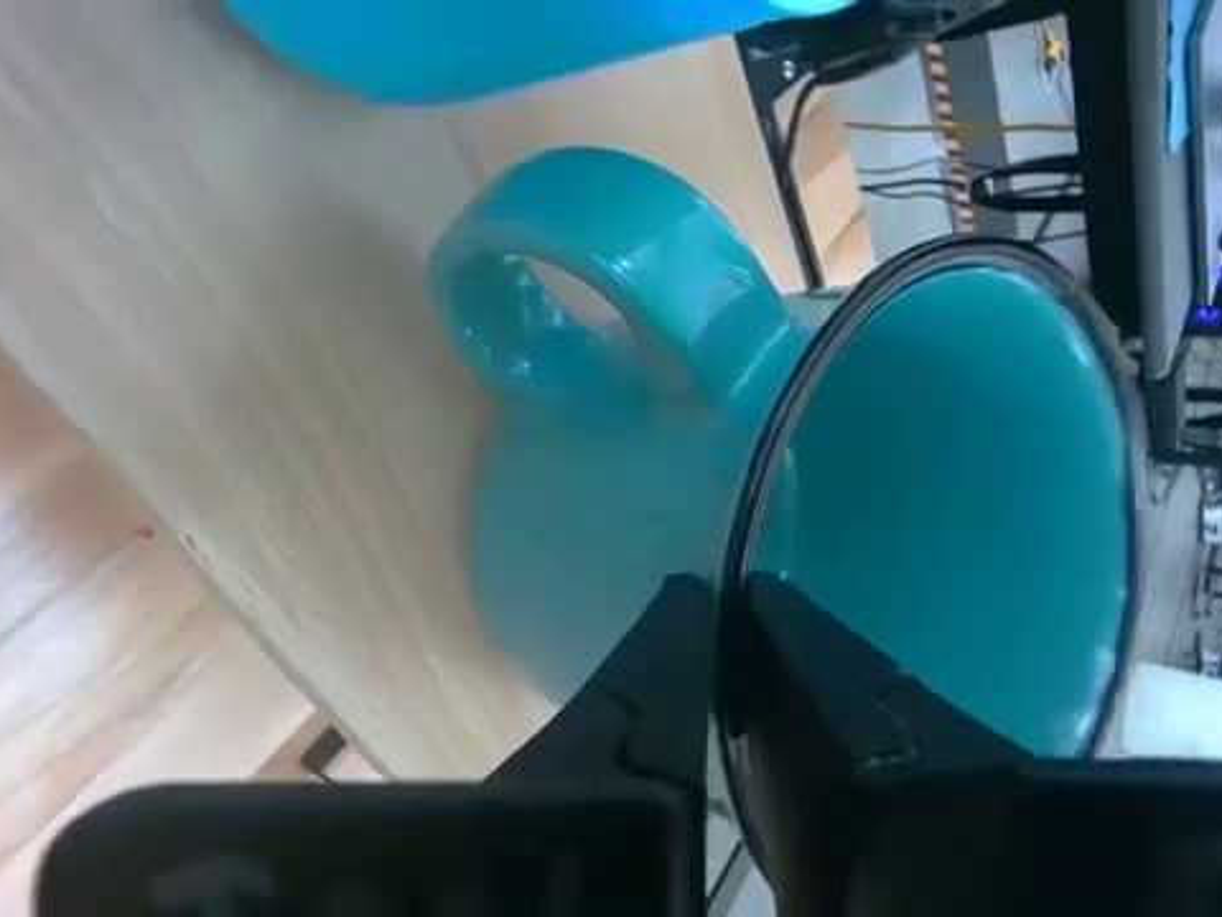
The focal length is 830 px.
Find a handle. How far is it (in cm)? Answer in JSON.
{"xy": [589, 212], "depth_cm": 11.9}
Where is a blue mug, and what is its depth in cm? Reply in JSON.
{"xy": [950, 508], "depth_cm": 16.7}
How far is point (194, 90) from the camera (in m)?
0.133
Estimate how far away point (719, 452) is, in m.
0.115
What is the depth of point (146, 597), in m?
0.271
